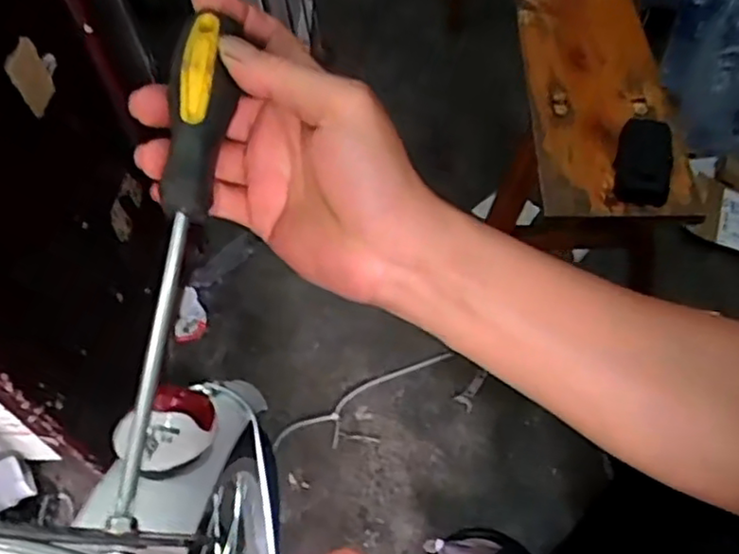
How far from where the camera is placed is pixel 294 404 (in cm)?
98.8

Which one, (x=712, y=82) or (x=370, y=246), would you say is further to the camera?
(x=712, y=82)

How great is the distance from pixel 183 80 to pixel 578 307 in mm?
204

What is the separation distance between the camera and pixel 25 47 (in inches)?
26.84

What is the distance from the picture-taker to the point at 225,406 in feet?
1.455

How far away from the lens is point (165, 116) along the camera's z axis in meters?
0.298

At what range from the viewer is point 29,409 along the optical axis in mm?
672

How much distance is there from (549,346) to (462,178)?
135.8 cm

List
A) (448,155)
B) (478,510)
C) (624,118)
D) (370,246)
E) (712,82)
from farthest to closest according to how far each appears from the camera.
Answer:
(448,155) → (712,82) → (478,510) → (624,118) → (370,246)

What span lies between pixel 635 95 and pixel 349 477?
0.607 m

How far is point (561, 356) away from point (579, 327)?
0.63 inches

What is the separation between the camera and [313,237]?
312 mm

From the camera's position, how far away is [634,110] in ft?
2.418

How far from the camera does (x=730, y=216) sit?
1.146 m

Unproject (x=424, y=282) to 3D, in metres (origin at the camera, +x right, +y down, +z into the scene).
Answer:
(0.025, 0.002, 0.302)

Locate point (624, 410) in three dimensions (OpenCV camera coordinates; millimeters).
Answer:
(117, 62, 298)

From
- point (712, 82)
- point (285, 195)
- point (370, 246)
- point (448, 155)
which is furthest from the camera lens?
point (448, 155)

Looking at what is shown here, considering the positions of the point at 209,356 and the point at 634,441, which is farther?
the point at 209,356

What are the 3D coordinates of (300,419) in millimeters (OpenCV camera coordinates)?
(-101, 209, 974)

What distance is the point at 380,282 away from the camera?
0.306 metres

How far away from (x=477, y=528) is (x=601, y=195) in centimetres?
44.5

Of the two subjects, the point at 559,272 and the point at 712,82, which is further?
the point at 712,82

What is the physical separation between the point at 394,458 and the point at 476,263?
2.187ft
